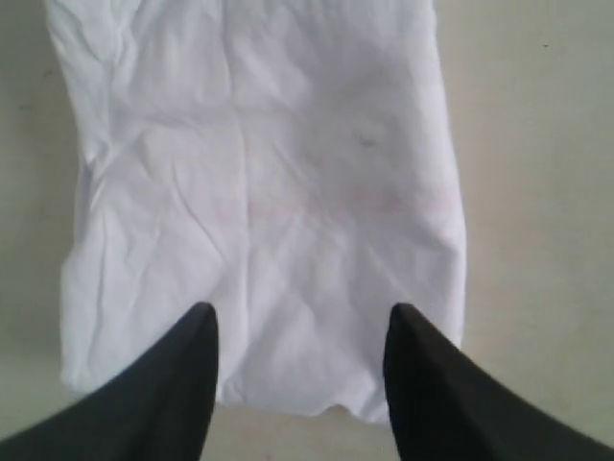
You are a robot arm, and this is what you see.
**Which one is more distant from the lens: the spot at x=131, y=15 or the spot at x=48, y=262?**
the spot at x=48, y=262

**Report the depth value at the spot at x=294, y=334. No need to be exact.**
25 cm

**Tell me the distance between the camera and the spot at x=233, y=315. No need to be exact.**
26 cm

**Does the spot at x=554, y=157 lie beyond 50 cm of the camera?**
no

**distance camera the spot at x=364, y=245
No need to be exact.**
23 cm

**Range to the spot at x=295, y=298? No need to be exact.**
25 cm

